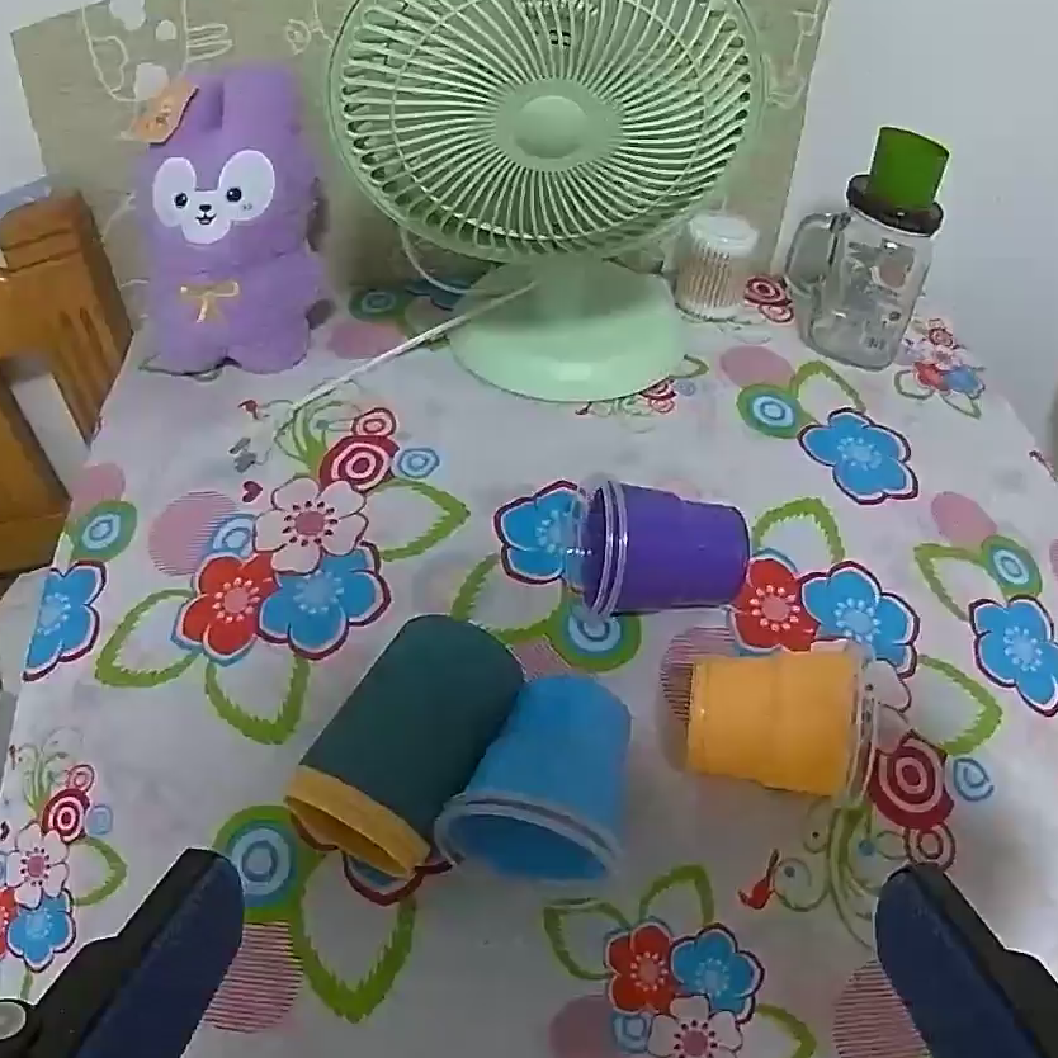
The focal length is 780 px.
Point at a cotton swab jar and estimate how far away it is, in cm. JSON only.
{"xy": [718, 263], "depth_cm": 53.7}
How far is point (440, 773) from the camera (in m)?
0.31
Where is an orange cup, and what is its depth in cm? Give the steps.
Pixel: (769, 721)
Edges: (688, 718), (858, 721)
Size in pixels = √((858 − 688)² + (721 − 718)²) = 170 px
Actual size ≈ 7.4 cm
Depth = focal length × actual size ÷ size in pixels = 780 × 7.4 ÷ 170 = 34.0 cm
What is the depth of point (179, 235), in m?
0.44
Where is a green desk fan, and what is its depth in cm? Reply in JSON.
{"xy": [547, 143], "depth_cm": 32.0}
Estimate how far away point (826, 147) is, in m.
0.53
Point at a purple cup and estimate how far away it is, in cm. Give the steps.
Pixel: (666, 548)
Edges: (649, 613), (671, 492)
Size in pixels = √((671 − 649)² + (613 − 492)²) = 123 px
Actual size ≈ 6.1 cm
Depth = focal length × actual size ÷ size in pixels = 780 × 6.1 ÷ 123 = 38.7 cm
